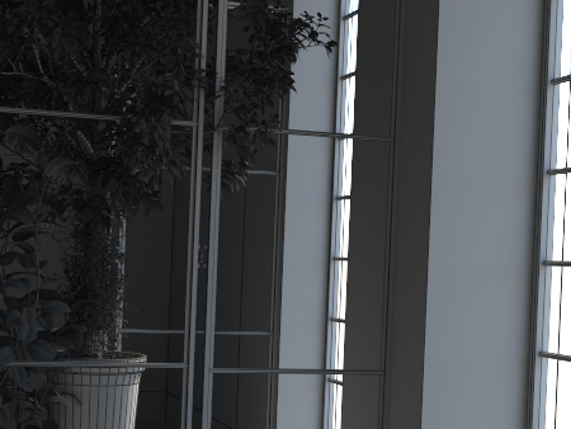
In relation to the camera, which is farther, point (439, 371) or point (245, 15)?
point (245, 15)

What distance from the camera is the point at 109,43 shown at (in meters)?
6.14

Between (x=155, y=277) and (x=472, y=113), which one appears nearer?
(x=472, y=113)

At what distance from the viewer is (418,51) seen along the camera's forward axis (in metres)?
5.38

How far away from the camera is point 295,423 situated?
7767 millimetres

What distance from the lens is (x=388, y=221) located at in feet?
18.0

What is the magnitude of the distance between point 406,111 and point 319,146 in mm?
2450

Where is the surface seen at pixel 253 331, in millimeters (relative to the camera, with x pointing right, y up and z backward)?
(-225, -816, -7782)

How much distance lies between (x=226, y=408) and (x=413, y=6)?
4445 mm

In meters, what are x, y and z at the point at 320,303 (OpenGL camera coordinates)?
(0.24, -0.63, -7.85)

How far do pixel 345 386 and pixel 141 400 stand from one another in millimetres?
5344

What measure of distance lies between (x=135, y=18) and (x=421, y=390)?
243 centimetres

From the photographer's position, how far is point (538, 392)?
206 inches

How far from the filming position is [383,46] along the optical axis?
18.9 feet

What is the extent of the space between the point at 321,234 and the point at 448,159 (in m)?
2.76

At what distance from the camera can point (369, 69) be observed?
19.5ft

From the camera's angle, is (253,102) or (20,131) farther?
(253,102)

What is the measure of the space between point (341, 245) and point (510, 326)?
8.48ft

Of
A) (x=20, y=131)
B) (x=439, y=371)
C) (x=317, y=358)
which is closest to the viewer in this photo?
(x=20, y=131)

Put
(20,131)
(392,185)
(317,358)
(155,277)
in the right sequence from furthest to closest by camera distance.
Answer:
(155,277), (317,358), (392,185), (20,131)

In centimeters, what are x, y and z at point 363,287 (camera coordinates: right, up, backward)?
(40, -38, -584)

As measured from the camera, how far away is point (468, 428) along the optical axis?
5180 mm

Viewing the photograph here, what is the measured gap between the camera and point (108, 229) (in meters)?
5.24
